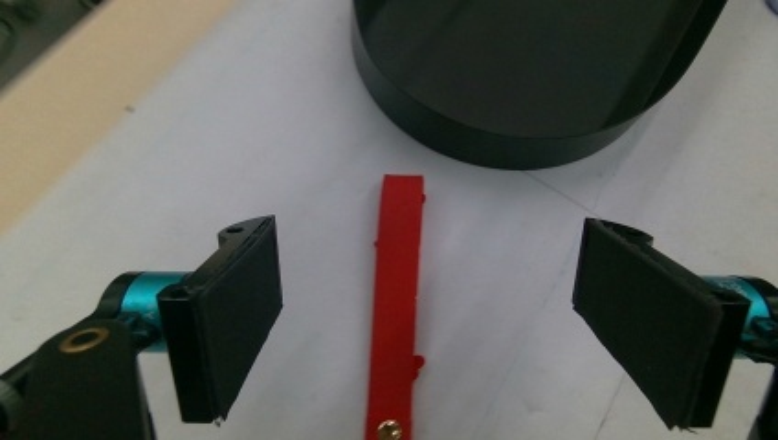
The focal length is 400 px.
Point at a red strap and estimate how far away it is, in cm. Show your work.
Pixel: (397, 303)
Edge pixels: (373, 306), (415, 308)
Apparent size = sqrt((415 - 373)**2 + (308 - 306)**2) = 42 px
Physical size ~ 1.6 cm
Depth = focal length * physical size / apparent size = 400 * 1.6 / 42 = 15.2 cm
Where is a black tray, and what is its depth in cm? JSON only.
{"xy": [523, 81], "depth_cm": 18.5}
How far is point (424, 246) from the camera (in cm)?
16.4
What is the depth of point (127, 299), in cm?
7.6
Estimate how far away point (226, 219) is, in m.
0.17
